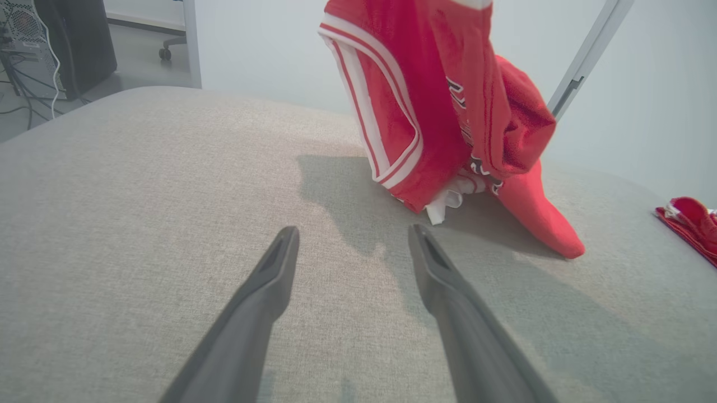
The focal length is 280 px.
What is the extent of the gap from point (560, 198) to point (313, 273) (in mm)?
354

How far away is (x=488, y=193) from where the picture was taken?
1.054ft

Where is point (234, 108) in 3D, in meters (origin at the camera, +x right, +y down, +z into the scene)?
(-0.170, -0.121, 0.389)

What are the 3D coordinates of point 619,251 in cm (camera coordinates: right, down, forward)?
(29.3, 6.3, 30.0)

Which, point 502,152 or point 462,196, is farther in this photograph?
point 462,196

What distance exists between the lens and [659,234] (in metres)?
0.361

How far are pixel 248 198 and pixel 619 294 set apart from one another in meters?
0.352

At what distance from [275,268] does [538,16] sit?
2.823ft

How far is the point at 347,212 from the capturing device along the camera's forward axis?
0.255m

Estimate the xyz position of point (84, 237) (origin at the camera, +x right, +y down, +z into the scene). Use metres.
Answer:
(-0.191, 0.030, 0.189)

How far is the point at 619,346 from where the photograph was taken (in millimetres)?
212

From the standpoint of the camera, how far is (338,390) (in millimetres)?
159

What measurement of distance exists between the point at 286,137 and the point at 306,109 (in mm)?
117

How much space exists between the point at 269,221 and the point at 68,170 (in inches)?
7.42

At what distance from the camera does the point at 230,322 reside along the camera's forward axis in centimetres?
6.6

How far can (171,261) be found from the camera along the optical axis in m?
0.189

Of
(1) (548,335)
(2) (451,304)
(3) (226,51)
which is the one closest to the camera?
(2) (451,304)

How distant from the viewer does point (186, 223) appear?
213 millimetres

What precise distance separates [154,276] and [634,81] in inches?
43.78

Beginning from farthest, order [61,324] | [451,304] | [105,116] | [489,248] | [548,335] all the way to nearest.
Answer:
[105,116]
[489,248]
[548,335]
[61,324]
[451,304]

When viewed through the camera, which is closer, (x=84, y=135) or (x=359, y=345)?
(x=359, y=345)

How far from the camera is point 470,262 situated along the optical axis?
0.791 feet

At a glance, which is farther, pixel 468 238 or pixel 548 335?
pixel 468 238
